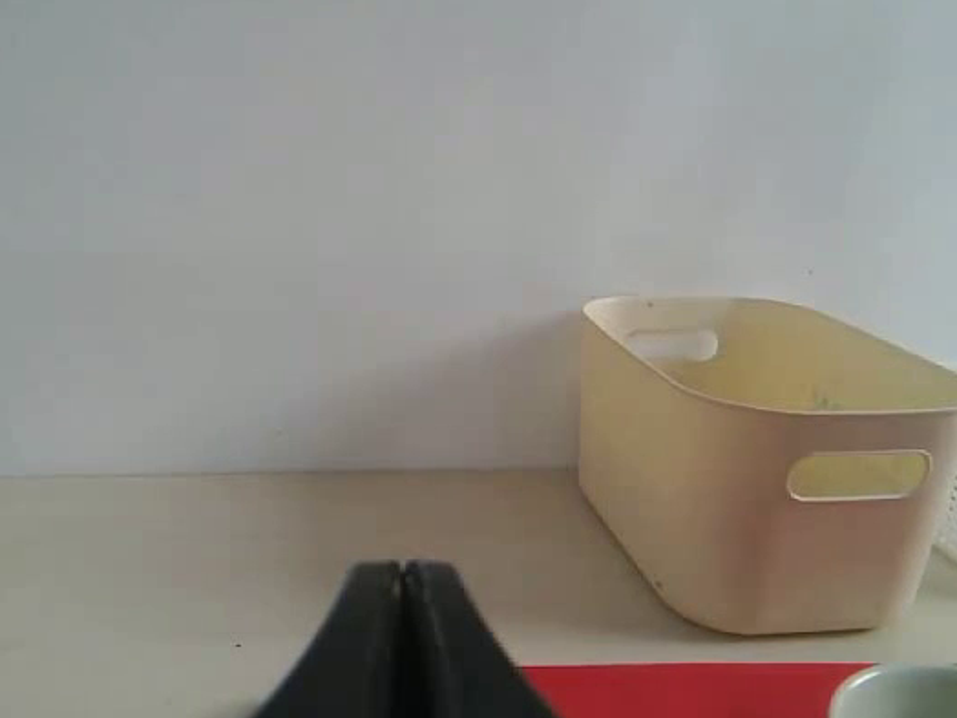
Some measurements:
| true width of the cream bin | 0.24 m |
